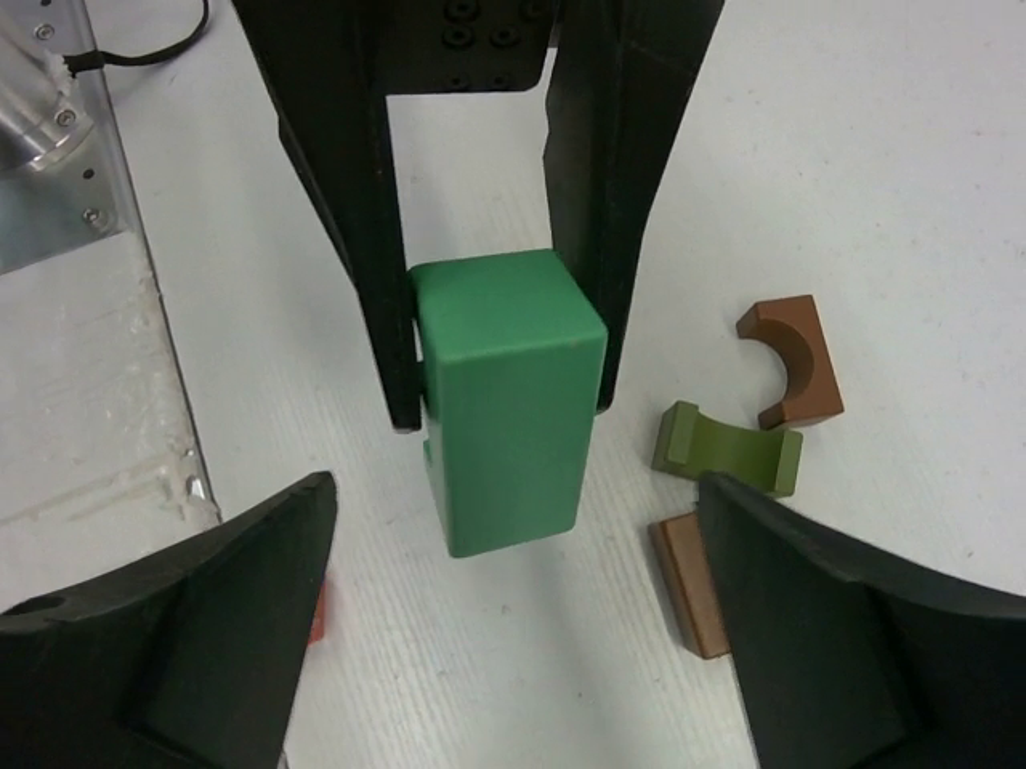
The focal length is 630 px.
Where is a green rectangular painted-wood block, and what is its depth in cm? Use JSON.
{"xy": [510, 401], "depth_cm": 12.5}
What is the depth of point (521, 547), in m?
0.297
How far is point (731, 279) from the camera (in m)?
0.329
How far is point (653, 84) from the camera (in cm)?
10.6
